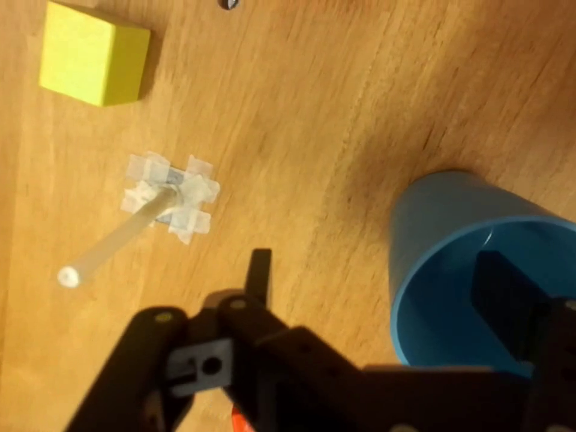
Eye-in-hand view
- Check whether the distance from the camera to the yellow block at (91, 57) is below 30 cm. Answer yes or no.
- Yes.
- Is distance camera to the point at (83, 353) smaller than 20 cm? Answer yes or no.
- No.
- I want to know how far the thin upright post at (121, 234) is from the camera. Give it in centimeters. Tell me briefly.
- Roughly 17.2 cm from the viewpoint.
- What's the distance from my viewpoint to the point at (120, 23) in centimeters? Answer in a sentence.
- It's about 18.2 cm away.
- Relative to the camera, is the point at (307, 122) nearer than the point at (225, 318)? Answer yes or no.
- No.
- What's the distance to the point at (419, 119) from the camera position in centimeters? Answer in a sentence.
- Its depth is about 20.7 cm.
- So how far away from us is the point at (158, 86) in this picture in centimeters? Tell me briefly.
- 21.0 cm or so.
